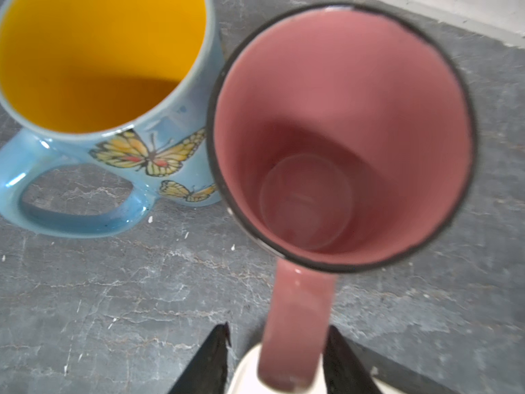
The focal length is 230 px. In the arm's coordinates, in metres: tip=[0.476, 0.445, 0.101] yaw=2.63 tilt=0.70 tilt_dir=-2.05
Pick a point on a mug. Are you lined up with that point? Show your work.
Mug: at (147, 70)
Going straight down, the gripper lands at: (272, 335)
Error right in the image ≈ -0.075 m
Error up in the image ≈ 0.133 m
Image right, in the arm's axes = (cos(yaw), sin(yaw)) = (cos(2.63), sin(2.63)) = (-0.872, 0.490)
Image up, in the arm's axes = (-sin(yaw), cos(yaw)) = (-0.490, -0.872)
Move = error right × image right + error up × image up = -0.075 × (-0.872, 0.490) + 0.133 × (-0.490, -0.872) = (0.000, -0.153) m
Target = tip + move = (0.476, 0.445) + (0.000, -0.153) = (0.476, 0.292) m
Distance to move = √(0.000² + (-0.153)²) = 0.153 m
Lined up (within 0.02 m)? 0.153 ≥ 0.02, so no
